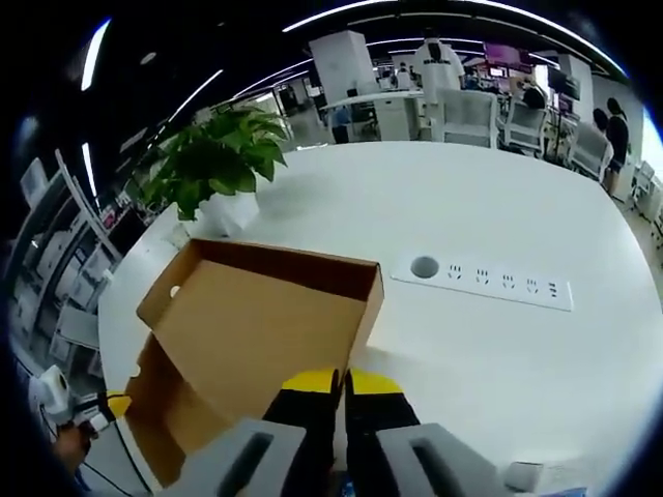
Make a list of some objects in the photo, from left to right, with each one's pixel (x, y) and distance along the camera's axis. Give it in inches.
green potted plant: [212, 166], 14.1 in
white office chair: [459, 116], 48.8 in
white power strip: [476, 278], 10.4 in

